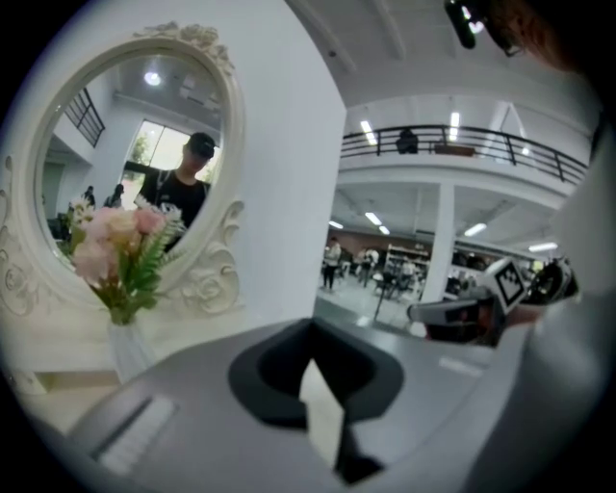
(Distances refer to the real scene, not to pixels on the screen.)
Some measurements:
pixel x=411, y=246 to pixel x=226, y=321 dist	5.8 m.
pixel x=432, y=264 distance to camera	1.8 m.
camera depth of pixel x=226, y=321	0.4 m.
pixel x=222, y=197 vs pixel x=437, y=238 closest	Pixel x=222, y=197.
